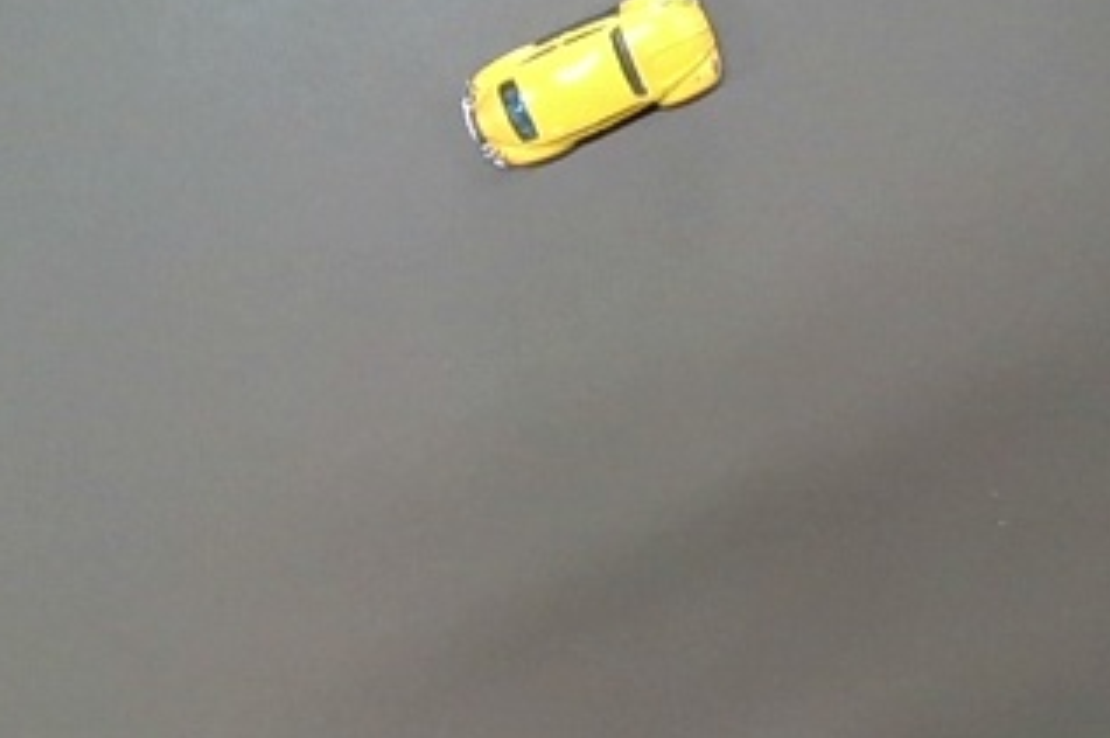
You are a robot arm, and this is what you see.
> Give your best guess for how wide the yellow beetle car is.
about 4.4 centimeters
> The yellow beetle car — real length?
about 10.9 centimeters
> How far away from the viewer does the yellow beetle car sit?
about 56.2 centimeters
